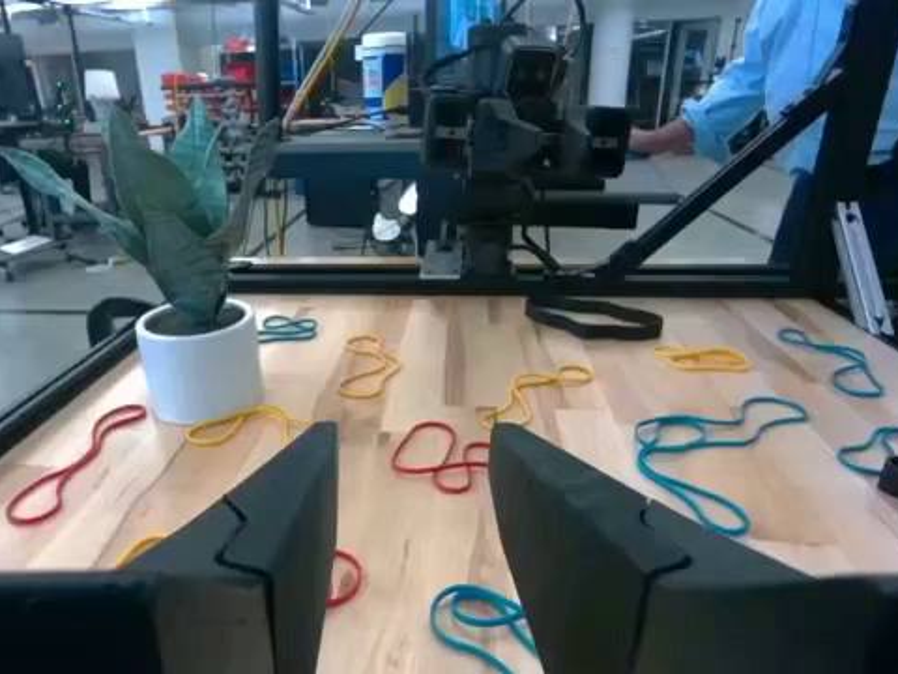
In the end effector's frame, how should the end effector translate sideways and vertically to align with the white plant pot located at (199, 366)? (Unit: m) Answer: 0.136 to the left, 0.121 down
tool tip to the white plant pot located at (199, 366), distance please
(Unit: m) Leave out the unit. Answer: 0.382
